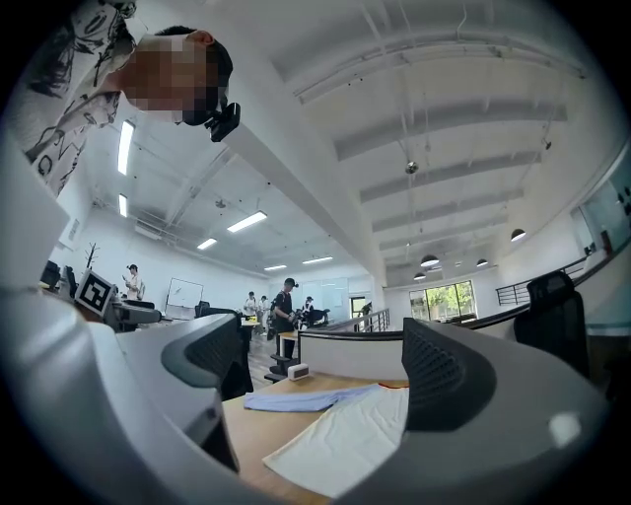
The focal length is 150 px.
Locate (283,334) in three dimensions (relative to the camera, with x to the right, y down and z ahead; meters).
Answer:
(-0.515, 1.447, 2.232)

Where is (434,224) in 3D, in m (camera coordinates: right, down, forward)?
(3.875, -0.739, 4.062)

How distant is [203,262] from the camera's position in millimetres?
5071

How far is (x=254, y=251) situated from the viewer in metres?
6.59

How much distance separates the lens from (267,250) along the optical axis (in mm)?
6462

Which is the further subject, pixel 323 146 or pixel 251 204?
pixel 251 204

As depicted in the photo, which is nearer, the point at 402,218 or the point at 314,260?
the point at 402,218

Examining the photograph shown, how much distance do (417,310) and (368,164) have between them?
19.073 ft

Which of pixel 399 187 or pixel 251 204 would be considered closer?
pixel 399 187

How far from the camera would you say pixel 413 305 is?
207.79 inches

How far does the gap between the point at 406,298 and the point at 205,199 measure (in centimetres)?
796.9

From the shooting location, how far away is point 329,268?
6165mm

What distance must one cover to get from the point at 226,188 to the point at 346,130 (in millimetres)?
2820

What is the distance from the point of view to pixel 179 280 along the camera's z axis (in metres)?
4.13

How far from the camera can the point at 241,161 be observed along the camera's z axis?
2.46 m

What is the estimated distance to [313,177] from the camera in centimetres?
143.5

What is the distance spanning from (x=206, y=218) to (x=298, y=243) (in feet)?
11.15
